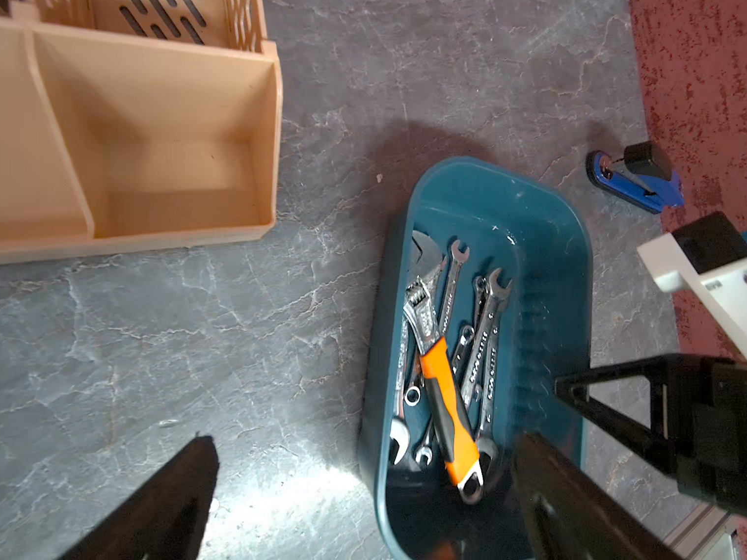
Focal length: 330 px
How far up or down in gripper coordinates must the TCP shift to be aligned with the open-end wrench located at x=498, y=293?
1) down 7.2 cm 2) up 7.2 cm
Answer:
1
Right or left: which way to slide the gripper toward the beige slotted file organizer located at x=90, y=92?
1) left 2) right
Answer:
1
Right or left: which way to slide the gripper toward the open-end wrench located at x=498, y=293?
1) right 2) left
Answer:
1
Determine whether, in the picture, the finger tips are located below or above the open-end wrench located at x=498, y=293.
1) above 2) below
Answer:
2
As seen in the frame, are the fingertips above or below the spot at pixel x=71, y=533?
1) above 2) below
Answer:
1
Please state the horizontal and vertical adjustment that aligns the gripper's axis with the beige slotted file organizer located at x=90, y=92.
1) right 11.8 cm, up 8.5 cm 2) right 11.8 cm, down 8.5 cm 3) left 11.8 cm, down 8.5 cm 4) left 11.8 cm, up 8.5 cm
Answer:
4
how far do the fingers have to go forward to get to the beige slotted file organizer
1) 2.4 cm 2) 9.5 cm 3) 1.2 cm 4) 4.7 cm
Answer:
2
